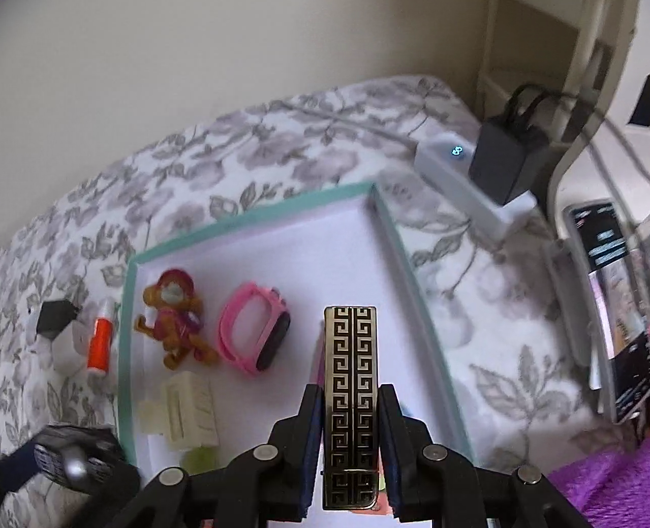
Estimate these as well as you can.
How far is point column 191, row 382 from me, looking through this camera?
Answer:
182 millimetres
Between the white power strip at column 462, row 182 and the black-and-gold patterned bar at column 350, row 406, which is nearer the lens?
Answer:
The black-and-gold patterned bar
depth of the phone at column 610, row 304
Answer:
143 millimetres
